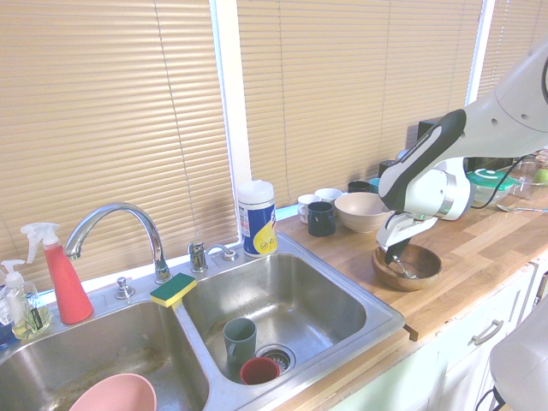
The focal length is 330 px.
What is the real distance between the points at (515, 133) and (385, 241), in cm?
38.5
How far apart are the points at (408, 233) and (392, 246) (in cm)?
6.7
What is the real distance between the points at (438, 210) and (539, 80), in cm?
30.0
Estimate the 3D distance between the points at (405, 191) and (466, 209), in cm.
12.5
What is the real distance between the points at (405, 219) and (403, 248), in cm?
13.5
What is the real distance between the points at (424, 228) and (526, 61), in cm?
51.0
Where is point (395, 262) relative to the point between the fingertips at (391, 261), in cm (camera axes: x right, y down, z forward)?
0.5, 0.0, -1.2
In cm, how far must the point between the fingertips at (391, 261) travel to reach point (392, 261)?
1.7
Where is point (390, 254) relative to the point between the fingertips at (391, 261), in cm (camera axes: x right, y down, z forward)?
-1.1, -2.1, -1.7
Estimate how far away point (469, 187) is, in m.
0.648
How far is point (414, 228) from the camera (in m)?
0.829
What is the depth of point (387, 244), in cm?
79.2
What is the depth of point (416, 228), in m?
0.834
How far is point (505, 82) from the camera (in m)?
0.447
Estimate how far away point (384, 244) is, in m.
0.791
